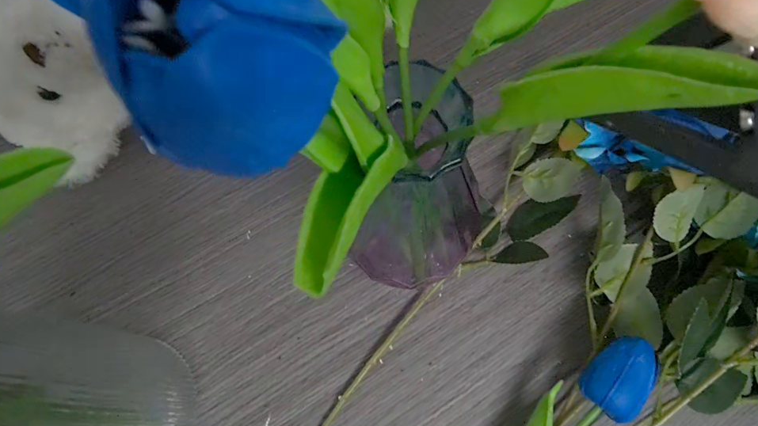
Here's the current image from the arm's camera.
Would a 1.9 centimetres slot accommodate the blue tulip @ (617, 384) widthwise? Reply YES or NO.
NO
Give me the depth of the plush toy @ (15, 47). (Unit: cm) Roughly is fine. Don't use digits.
Thirty-one centimetres
